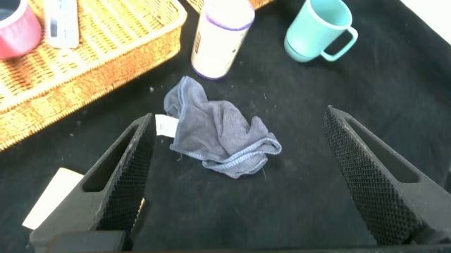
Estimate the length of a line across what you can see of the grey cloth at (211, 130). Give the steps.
Actual size ≈ 15.3 cm
Edge pixels: (164, 103), (265, 162)
Apparent size = √((265 − 164)² + (162 − 103)²) = 117 px
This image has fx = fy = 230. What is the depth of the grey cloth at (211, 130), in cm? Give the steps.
Distance from the camera = focal length × actual size ÷ apparent size = 230 × 15.3 ÷ 117 = 30.1 cm
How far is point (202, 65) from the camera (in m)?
0.336
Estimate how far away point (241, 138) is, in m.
0.266
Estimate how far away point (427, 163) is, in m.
0.409
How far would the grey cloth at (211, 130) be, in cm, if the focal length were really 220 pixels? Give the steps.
Distance from the camera = focal length × actual size ÷ apparent size = 220 × 15.3 ÷ 117 = 28.8 cm
